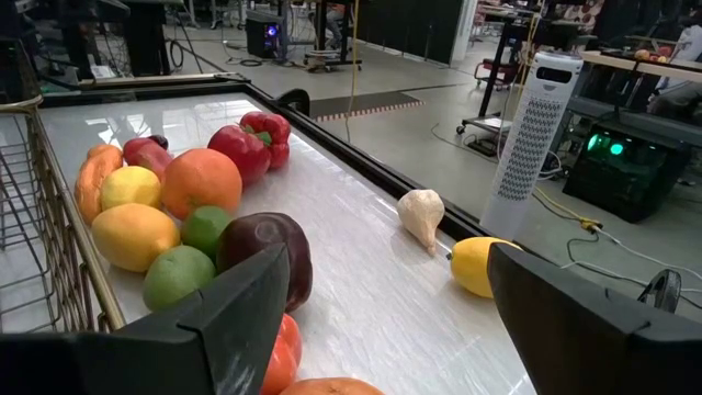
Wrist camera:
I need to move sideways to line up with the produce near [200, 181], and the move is 0.15 metres left.
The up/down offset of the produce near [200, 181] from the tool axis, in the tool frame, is 0.04 metres down.
